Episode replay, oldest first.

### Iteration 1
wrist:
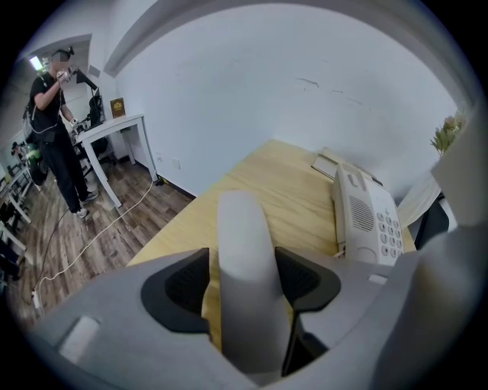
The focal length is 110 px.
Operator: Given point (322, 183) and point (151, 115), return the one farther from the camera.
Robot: Point (151, 115)

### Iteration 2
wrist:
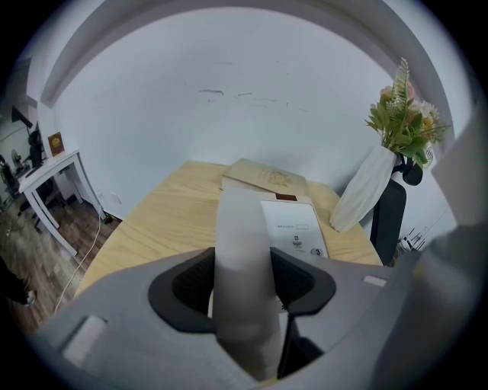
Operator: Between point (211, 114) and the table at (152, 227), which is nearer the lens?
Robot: The table at (152, 227)
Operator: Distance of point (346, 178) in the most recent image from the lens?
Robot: 41.4 cm
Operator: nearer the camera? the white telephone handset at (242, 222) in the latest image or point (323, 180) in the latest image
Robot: The white telephone handset at (242, 222) in the latest image

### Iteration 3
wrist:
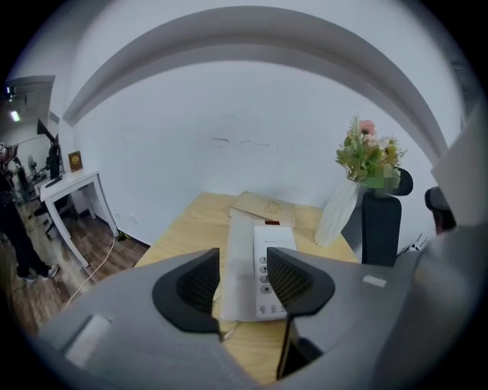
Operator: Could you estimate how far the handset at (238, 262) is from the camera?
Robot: 21.1 cm
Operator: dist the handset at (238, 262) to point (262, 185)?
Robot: 37.0 cm
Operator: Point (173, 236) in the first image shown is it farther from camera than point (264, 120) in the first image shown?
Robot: No
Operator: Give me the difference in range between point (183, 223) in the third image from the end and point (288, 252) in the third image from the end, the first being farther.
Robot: 6.2 cm
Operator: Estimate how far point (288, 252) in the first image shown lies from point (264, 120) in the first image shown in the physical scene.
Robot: 51.1 cm
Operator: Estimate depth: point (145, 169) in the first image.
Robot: 136.9 cm
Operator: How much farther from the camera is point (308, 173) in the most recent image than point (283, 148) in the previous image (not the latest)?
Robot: 8.7 cm
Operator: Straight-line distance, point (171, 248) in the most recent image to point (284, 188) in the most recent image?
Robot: 49.1 cm
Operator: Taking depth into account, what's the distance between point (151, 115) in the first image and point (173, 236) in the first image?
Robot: 116.4 cm
